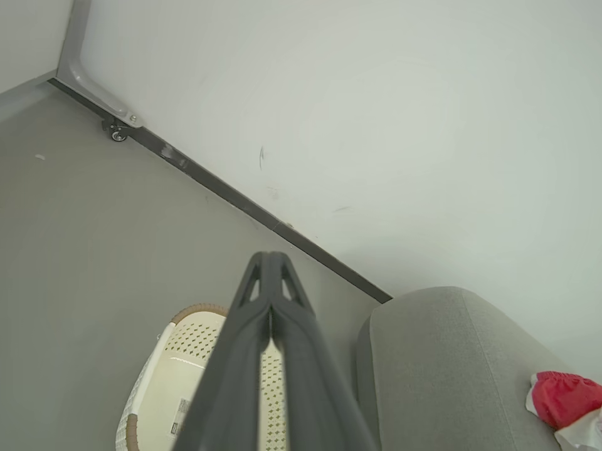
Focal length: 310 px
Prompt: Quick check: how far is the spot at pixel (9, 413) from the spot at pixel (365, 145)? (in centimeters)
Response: 80.9cm.

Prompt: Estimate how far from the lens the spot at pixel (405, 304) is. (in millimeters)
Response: 751mm.

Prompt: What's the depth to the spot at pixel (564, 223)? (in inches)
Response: 33.5in.

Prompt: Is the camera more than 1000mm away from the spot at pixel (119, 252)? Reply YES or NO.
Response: NO.

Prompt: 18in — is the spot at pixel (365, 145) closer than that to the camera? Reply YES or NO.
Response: NO.

